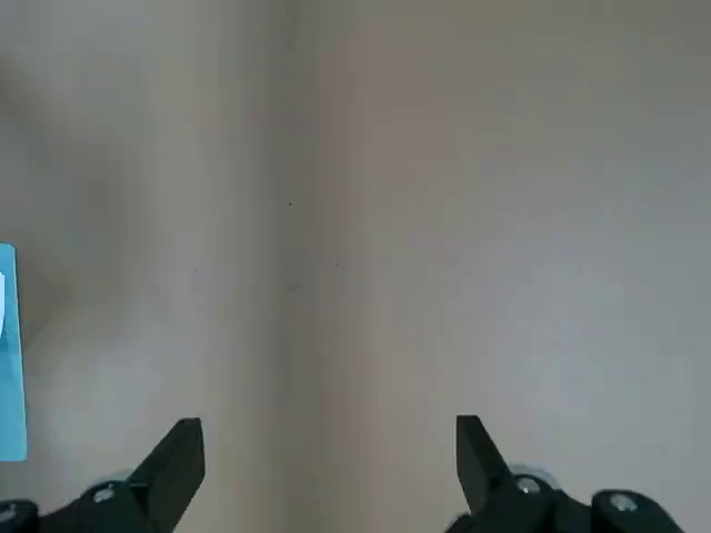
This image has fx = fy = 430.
Checking: how far is pixel (339, 21) from my camera right now?
(A) 541 mm
(B) 254 mm
(C) 1153 mm
Answer: A
Is the camera more than 240 mm away from pixel (411, 221)?
(A) No
(B) Yes
Answer: B
In this picture, how far from the camera is pixel (73, 72)?
(A) 1124 mm
(B) 270 mm
(C) 551 mm
(D) 2294 mm
Answer: C
Estimate how far from the lens pixel (352, 472) is.
(A) 600 mm
(B) 1110 mm
(C) 2056 mm
(D) 3808 mm
Answer: A
how far away is pixel (567, 163) from the camera in this shot
(A) 555 mm
(B) 941 mm
(C) 2713 mm
(D) 1598 mm
Answer: A
